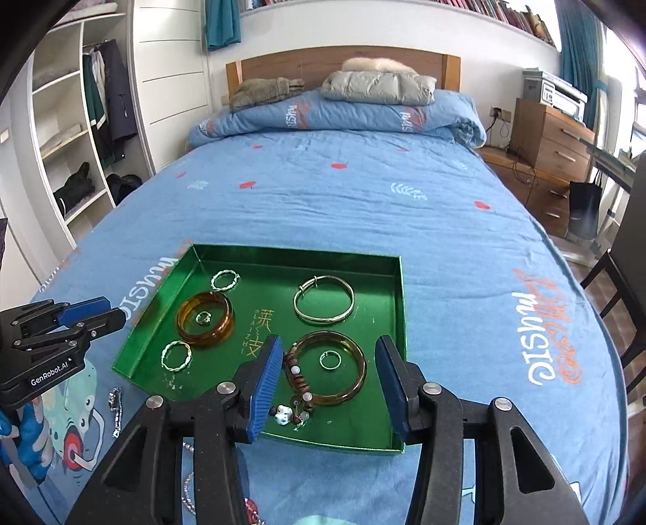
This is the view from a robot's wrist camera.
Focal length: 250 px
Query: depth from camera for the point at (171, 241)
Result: ~0.408 m.
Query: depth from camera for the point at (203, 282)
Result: ~0.319 m.
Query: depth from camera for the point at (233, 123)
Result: ~1.066 m.
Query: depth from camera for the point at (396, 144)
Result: ~0.850 m.
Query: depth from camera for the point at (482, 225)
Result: ~0.419 m.
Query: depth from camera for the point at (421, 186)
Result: ~0.547 m.
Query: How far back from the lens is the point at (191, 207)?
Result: ~0.504 m.
